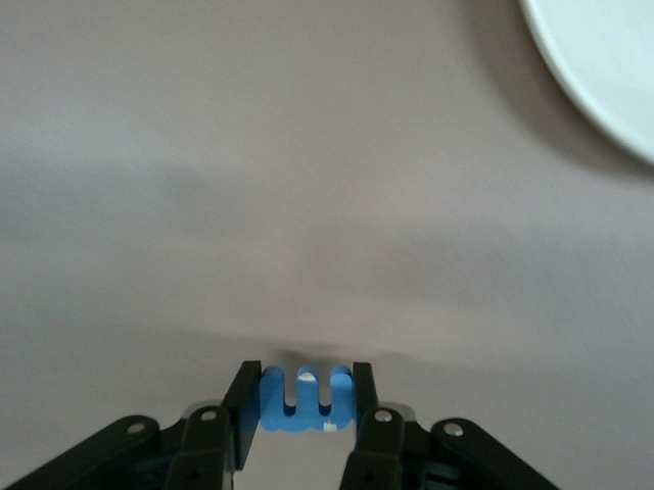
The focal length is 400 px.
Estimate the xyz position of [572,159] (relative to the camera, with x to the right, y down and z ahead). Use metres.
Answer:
(0.106, -0.039, 0.172)

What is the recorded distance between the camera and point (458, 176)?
6.79 inches

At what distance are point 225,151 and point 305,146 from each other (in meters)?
0.034

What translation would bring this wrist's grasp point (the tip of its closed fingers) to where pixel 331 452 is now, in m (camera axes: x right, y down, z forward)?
(0.011, 0.033, 0.020)

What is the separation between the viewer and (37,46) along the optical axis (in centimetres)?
16.6

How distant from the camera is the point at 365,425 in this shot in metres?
0.113

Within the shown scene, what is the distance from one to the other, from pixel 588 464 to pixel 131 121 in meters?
0.260

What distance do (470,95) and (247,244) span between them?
11.6 centimetres

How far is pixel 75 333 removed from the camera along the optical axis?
17.7cm

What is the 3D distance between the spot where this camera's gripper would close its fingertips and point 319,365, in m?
0.019

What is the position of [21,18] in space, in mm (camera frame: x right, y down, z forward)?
(-129, -96, 165)

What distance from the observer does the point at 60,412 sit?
0.181m

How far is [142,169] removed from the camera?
0.561 ft

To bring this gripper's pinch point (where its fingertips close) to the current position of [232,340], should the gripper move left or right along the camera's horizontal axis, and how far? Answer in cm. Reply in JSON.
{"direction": "left", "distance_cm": 3.4}

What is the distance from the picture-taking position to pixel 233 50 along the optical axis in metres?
0.167

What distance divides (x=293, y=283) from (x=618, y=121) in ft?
0.485

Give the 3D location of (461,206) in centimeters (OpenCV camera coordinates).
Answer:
(5.8, -1.9, 17.4)

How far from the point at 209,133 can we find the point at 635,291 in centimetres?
20.2

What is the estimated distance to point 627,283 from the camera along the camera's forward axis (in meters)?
0.178

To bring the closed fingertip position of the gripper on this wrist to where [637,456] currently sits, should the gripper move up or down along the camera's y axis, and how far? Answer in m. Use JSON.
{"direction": "down", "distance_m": 0.035}

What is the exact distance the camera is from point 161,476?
105mm

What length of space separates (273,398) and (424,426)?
7.7 cm
